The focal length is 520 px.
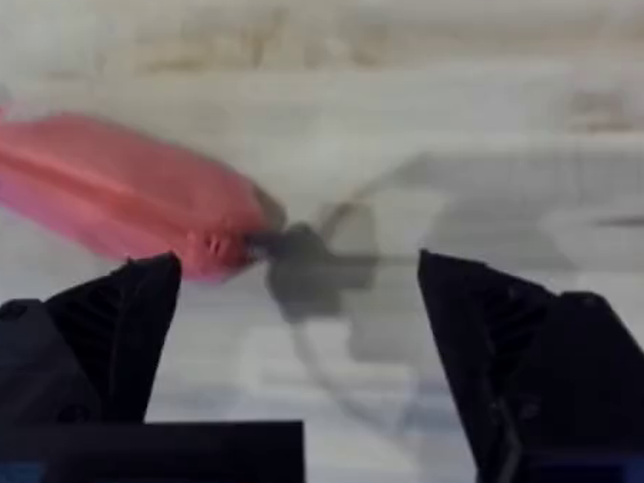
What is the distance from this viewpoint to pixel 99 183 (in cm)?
28.8

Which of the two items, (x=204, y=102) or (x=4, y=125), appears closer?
(x=4, y=125)

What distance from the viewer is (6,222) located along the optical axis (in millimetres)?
388

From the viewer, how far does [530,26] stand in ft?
1.122

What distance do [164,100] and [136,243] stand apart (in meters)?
0.127

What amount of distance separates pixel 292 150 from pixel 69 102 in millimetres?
173

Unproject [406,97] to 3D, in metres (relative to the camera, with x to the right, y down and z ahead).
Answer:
(0.056, -0.097, 0.351)

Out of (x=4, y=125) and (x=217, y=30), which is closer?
(x=4, y=125)

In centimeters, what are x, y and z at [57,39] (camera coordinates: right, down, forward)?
(-19.7, -15.1, 37.7)

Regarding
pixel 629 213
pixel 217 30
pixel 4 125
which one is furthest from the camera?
pixel 217 30

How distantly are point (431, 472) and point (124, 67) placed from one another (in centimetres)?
35.8

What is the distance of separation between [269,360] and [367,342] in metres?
0.071

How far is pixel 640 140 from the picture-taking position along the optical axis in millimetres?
337

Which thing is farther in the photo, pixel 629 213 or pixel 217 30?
pixel 217 30

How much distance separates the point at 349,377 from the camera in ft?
1.200

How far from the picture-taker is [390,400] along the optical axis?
1.192ft

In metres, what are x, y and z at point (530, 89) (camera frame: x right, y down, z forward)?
(0.135, -0.099, 0.343)

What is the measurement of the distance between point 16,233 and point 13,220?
0.033 feet

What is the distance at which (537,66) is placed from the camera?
0.342 meters

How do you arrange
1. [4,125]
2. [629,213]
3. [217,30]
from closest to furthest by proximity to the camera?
[4,125]
[629,213]
[217,30]

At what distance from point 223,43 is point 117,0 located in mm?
88

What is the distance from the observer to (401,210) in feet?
1.165

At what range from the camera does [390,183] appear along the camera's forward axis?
355mm
